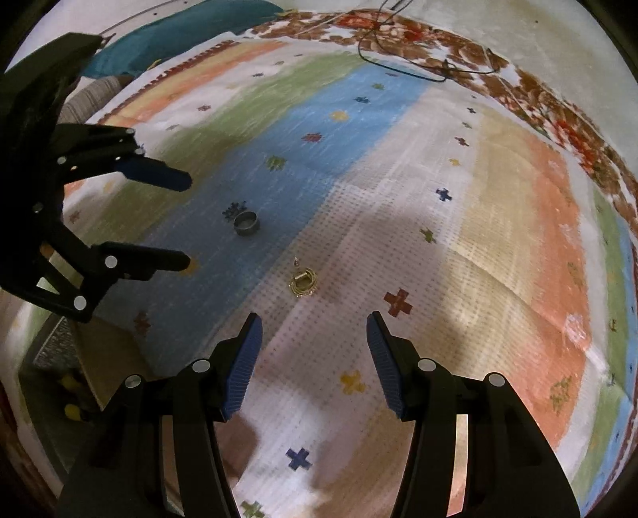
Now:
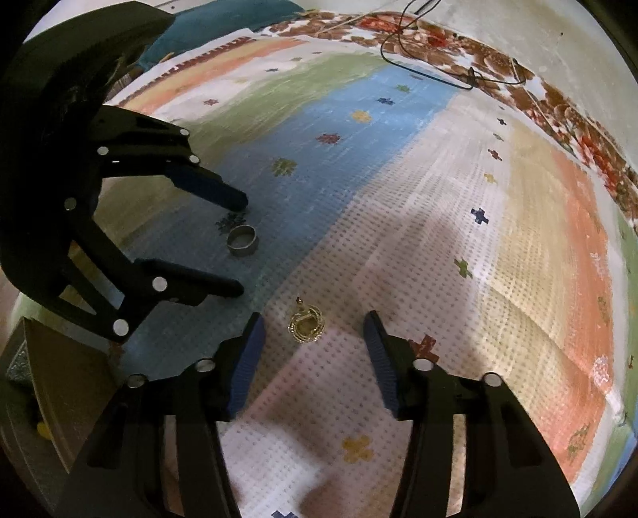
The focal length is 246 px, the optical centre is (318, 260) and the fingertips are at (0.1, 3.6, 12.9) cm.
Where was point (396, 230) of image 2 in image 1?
[371, 207]
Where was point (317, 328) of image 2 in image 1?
[311, 284]
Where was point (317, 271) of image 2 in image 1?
[309, 243]
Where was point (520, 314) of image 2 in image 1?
[482, 272]
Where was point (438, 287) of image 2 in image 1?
[407, 250]
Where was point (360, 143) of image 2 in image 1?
[340, 140]
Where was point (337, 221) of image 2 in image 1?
[323, 204]
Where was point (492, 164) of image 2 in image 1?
[458, 150]
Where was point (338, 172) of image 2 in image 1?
[322, 165]
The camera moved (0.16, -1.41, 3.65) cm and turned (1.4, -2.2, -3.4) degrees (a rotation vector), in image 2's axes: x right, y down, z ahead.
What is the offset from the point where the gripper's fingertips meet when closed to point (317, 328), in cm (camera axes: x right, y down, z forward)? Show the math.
Match in image 1: (311, 284)
Lens distortion: small
Corrected for the turn = (311, 284) rotated by (-1.4, 2.2, 3.4) degrees = (319, 290)
Parallax in y = 290 - 328 = -38 px
Pixels from centre = 290 - 260 = 30 px
Depth = (focal length × move down - pixels from centre × move ahead) / parallax = (246 × (-1.41) - 30 × 3.65) / (-38) = (-346.86 - 109.5) / (-38) = -456.36 / (-38) = 12.0 cm
Right of the camera = (x - centre x) × depth / focal length = (317 - 318) × 12.0 / 246 = 0.0 cm
Down from the camera = (y - centre y) × depth / focal length = (328 - 260) × 12.0 / 246 = 3.3 cm
From the fingertips = (right, down, depth) - fingertips = (0.0, 3.3, 12.0) - (0.1, 3.6, 12.9) = (-0.1, -0.3, -0.9) cm
Between the fingers? yes
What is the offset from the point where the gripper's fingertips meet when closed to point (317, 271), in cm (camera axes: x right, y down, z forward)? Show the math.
Match in image 1: (309, 243)
Lens distortion: small
Corrected for the turn = (309, 243) rotated by (-1.4, 2.2, 3.4) degrees = (319, 249)
Parallax in y = 249 - 271 = -22 px
Pixels from centre = 249 - 260 = -11 px
Depth = (focal length × move down - pixels from centre × move ahead) / parallax = (246 × (-1.41) - (-11) × 3.65) / (-22) = (-346.86 - (-40.15)) / (-22) = -306.71 / (-22) = 13.9 cm
Right of the camera = (x - centre x) × depth / focal length = (317 - 318) × 13.9 / 246 = -0.1 cm
Down from the camera = (y - centre y) × depth / focal length = (271 - 260) × 13.9 / 246 = 0.6 cm
From the fingertips = (right, down, depth) - fingertips = (-0.1, 0.6, 13.9) - (0.1, 3.6, 12.9) = (-0.2, -3.0, 1.0) cm
Between the fingers? no
